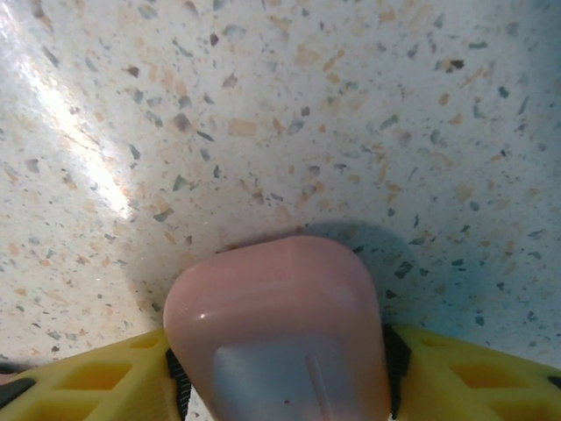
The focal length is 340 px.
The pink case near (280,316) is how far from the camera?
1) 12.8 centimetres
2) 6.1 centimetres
2)
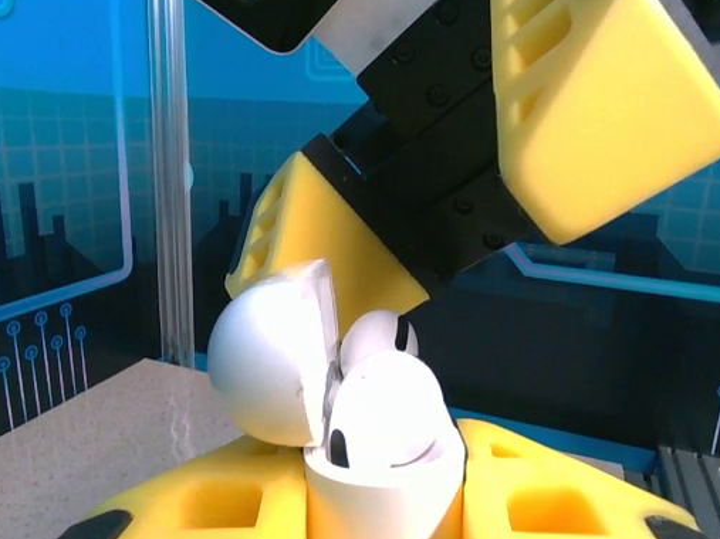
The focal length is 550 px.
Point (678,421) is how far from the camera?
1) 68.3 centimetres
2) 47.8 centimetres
1)
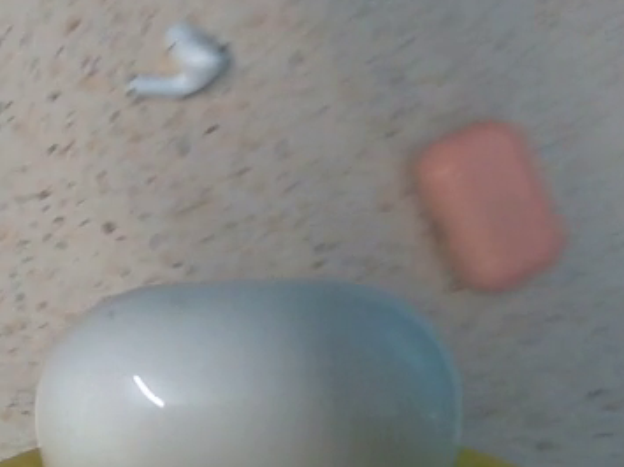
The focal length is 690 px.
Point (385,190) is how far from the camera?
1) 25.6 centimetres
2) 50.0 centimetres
1)
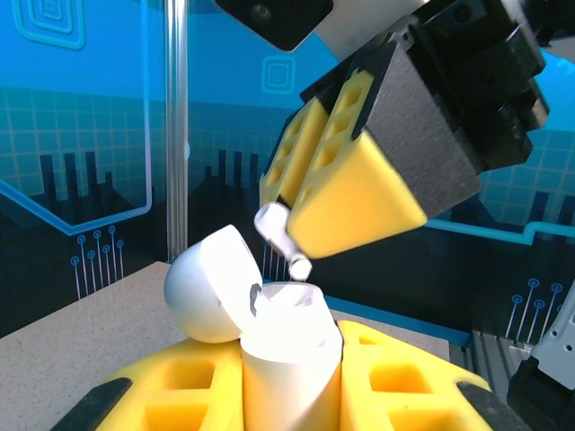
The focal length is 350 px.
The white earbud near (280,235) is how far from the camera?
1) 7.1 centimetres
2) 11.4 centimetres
2)
